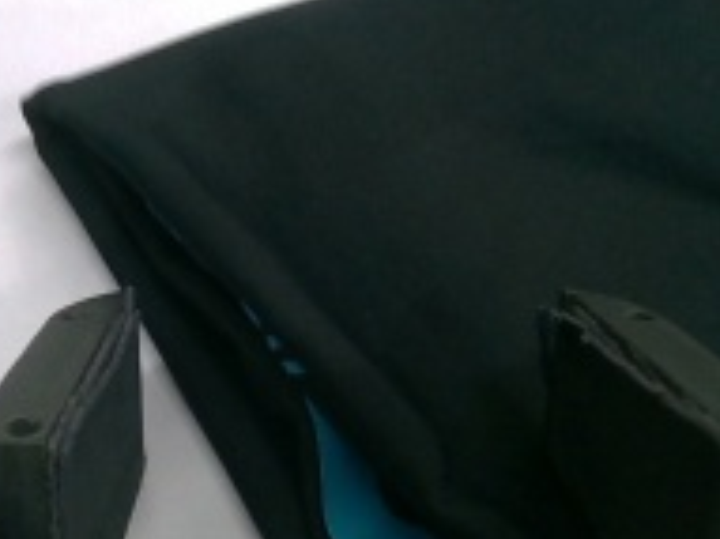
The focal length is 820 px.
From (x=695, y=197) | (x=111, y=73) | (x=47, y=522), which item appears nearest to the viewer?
(x=47, y=522)

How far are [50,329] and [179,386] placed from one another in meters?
0.021

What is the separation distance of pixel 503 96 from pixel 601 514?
0.245 ft

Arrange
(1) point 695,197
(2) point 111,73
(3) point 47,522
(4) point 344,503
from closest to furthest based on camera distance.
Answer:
(3) point 47,522 < (4) point 344,503 < (2) point 111,73 < (1) point 695,197

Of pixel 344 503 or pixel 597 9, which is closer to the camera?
pixel 344 503

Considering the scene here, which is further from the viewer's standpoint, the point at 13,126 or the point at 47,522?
the point at 13,126

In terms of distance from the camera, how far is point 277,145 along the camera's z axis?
115mm

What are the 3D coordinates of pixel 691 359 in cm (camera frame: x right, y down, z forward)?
(3.2, 0.9, 8.4)

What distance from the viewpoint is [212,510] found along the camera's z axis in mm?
110

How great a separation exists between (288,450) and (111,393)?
0.027 metres

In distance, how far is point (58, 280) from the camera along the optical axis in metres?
0.118

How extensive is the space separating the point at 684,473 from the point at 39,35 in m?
0.120

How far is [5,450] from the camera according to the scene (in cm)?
6.2

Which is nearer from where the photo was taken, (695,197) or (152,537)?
(152,537)

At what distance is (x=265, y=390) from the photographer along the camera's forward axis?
97mm

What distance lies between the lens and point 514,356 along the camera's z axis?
0.107 meters

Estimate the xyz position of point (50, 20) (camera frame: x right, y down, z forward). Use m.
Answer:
(-0.055, -0.044, 0.140)

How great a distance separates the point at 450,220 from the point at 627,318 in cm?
3.2

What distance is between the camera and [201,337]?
0.331ft

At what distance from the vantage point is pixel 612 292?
0.122 m

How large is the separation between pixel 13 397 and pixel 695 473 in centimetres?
6.0

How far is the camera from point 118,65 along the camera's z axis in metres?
0.115

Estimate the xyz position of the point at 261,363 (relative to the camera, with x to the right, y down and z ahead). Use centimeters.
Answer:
(-1.2, 1.1, 9.8)
